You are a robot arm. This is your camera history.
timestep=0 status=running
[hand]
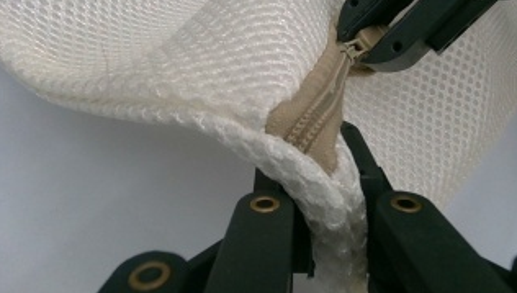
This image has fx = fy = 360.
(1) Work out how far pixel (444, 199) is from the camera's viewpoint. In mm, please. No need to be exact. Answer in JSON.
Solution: {"result_mm": 152}
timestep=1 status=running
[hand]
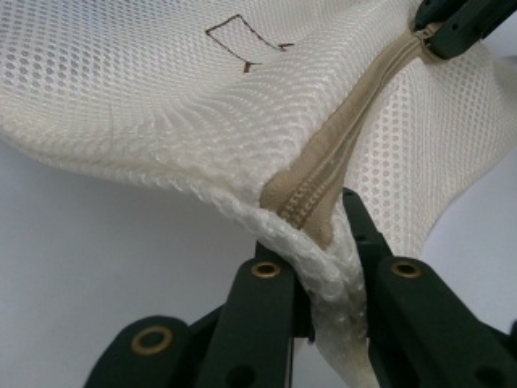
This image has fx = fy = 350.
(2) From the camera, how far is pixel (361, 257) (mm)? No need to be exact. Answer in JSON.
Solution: {"result_mm": 77}
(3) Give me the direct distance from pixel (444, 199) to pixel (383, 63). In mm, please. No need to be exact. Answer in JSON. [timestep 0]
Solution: {"result_mm": 68}
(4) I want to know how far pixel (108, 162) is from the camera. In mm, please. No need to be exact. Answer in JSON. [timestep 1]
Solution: {"result_mm": 95}
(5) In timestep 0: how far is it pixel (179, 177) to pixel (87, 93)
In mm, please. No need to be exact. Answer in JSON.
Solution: {"result_mm": 50}
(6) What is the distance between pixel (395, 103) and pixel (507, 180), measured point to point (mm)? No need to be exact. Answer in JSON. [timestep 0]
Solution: {"result_mm": 68}
